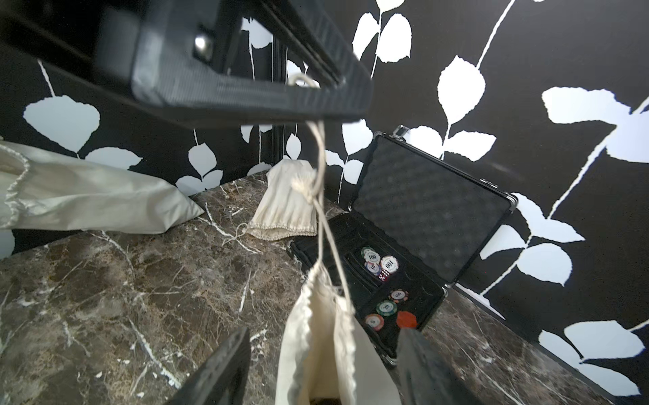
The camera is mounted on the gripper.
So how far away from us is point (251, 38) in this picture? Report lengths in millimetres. Approximately 610 millimetres
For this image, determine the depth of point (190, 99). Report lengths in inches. Approximately 2.6 inches
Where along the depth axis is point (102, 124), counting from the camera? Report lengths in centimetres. Approximately 47.6 centimetres
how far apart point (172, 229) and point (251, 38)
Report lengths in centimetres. Approximately 50.7 centimetres
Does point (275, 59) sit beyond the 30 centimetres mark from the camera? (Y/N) Y
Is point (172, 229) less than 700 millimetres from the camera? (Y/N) Y
